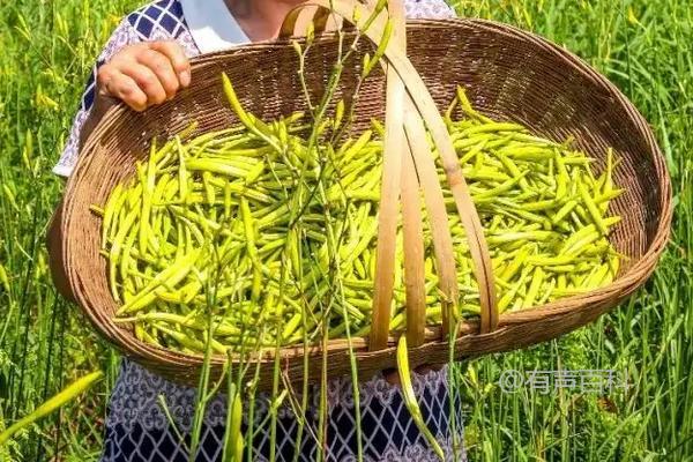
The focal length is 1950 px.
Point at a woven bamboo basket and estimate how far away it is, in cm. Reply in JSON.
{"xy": [440, 66], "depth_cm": 200.8}
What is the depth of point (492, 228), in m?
1.864
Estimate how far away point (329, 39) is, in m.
1.896
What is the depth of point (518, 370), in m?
2.227
